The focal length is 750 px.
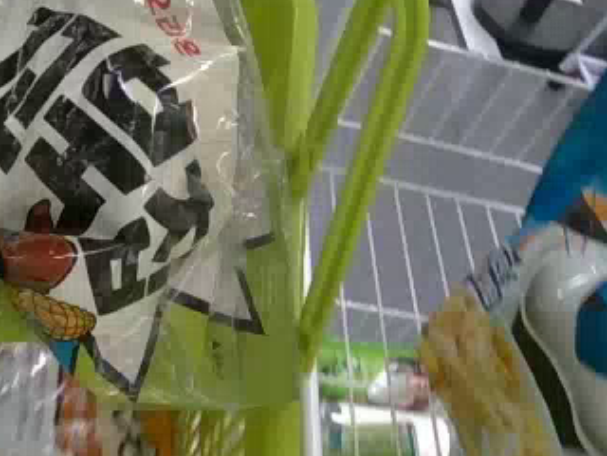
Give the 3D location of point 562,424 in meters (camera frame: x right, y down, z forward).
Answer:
(0.116, 0.089, 0.346)

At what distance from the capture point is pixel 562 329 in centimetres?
35.8

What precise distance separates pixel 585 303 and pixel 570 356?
0.025m

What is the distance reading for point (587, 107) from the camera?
15.93 inches

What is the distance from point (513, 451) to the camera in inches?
14.43

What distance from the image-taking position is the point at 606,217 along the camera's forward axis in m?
0.364

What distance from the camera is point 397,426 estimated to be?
64.4cm

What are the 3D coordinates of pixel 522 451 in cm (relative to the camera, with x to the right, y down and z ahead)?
(10.3, 10.6, 36.0)

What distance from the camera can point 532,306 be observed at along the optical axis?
37.4cm

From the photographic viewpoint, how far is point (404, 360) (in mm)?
704

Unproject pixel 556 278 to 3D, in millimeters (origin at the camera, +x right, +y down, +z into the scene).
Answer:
(120, 24, 369)

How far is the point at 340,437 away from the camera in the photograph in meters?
0.620

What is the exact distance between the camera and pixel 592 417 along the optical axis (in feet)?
1.099
